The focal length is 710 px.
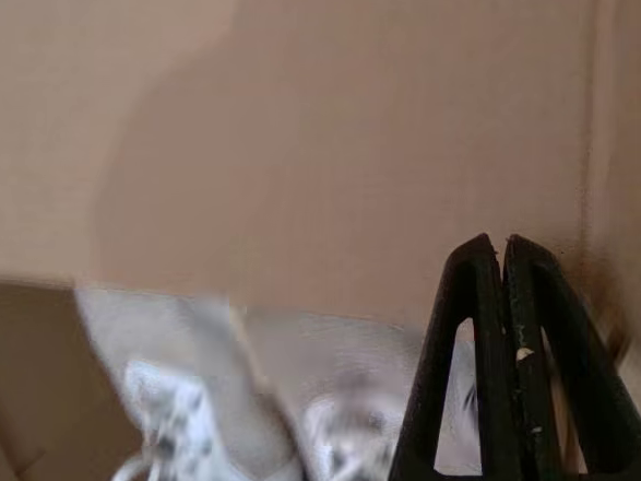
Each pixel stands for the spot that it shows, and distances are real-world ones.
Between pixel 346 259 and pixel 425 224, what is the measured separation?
2.3cm

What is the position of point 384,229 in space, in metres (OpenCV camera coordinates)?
(0.017, -0.003, 0.178)

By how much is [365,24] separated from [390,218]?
0.154 ft

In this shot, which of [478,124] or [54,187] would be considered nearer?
[478,124]

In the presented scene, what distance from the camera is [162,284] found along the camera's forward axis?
8.62 inches

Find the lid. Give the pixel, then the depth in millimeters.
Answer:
[178,73], 201 millimeters

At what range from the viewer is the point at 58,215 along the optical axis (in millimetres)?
225

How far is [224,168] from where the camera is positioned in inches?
7.88

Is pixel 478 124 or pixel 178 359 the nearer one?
pixel 478 124

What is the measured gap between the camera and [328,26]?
17.7cm

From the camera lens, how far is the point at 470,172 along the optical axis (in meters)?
0.166

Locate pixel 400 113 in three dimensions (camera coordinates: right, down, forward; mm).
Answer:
(20, -31, 172)

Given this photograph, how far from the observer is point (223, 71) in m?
0.194

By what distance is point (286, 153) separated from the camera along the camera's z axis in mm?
190

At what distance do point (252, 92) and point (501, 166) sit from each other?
0.228 feet

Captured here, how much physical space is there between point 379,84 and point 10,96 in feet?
0.379

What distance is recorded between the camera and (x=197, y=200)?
20.7 cm

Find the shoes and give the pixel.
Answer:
[221, 476]
